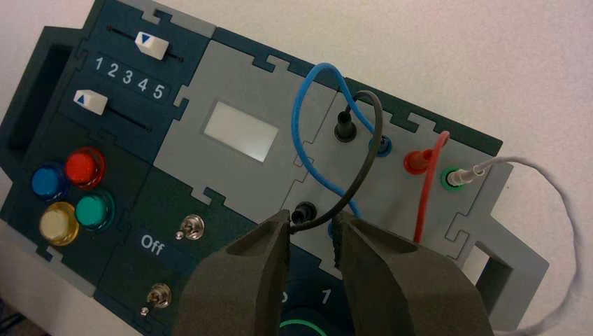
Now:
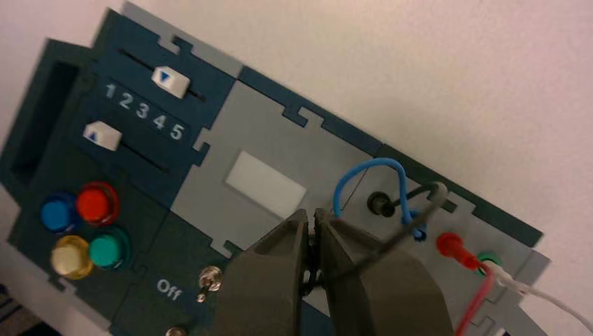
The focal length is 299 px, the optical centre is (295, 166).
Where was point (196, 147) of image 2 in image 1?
[176, 103]
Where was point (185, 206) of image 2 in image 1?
[167, 160]
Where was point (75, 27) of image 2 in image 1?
hidden
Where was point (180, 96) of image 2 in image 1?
[160, 57]
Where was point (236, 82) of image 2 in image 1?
[210, 42]
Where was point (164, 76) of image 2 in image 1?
[145, 38]
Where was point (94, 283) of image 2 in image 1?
[80, 247]
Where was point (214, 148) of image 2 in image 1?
[192, 102]
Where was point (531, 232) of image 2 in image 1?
[492, 142]
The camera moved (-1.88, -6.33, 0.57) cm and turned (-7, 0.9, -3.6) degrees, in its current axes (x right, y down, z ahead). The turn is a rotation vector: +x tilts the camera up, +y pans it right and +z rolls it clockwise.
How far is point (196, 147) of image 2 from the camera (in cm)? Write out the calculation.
In image 1: (176, 103)
Lens distortion: small
With the camera's turn undone = (176, 103) rotated by (7, -0.9, 3.6) degrees = (172, 55)
Parallax in y = 55 - 147 = -92 px
Pixels from centre = 55 - 166 = -111 px
Depth = (focal length * move down - pixels from centre * move ahead) / parallax = (299 * (-6.33) - (-111) * 0.57) / (-92) = (-1892.67 - (-63.27)) / (-92) = -1829.4 / (-92) = 19.9 cm
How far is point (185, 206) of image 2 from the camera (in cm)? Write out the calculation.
In image 1: (167, 160)
Lens distortion: small
With the camera's turn undone = (167, 160) rotated by (7, -0.9, 3.6) degrees = (162, 115)
Parallax in y = 115 - 206 = -91 px
Pixels from centre = 115 - 166 = -51 px
Depth = (focal length * move down - pixels from centre * move ahead) / parallax = (299 * (-6.33) - (-51) * 0.57) / (-91) = (-1892.67 - (-29.07)) / (-91) = -1863.6 / (-91) = 20.5 cm
